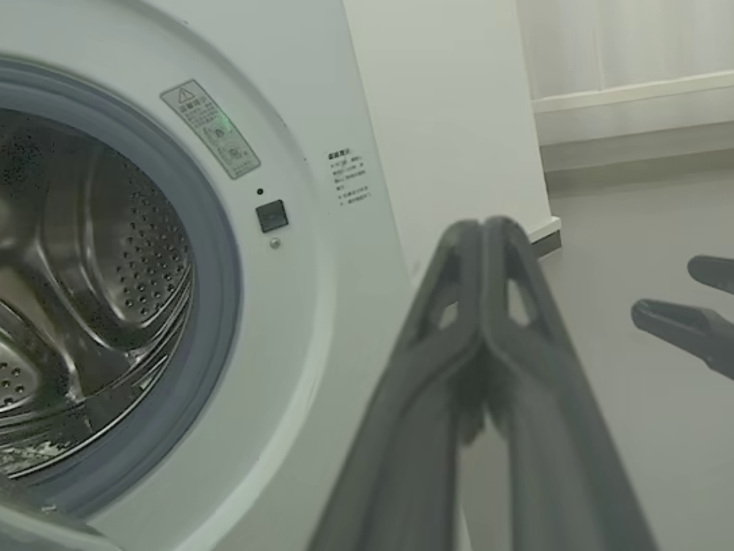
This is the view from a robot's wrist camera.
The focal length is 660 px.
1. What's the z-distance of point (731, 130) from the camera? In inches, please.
That's 59.4 in.
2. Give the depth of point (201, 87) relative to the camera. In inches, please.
About 20.0 in from the camera.
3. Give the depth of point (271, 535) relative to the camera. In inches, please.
It's roughly 24.6 in from the lens.
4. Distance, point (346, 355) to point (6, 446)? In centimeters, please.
Around 25.2 cm, point to point.
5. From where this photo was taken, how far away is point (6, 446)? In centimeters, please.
I'd estimate 55.6 cm.
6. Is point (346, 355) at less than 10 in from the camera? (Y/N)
N
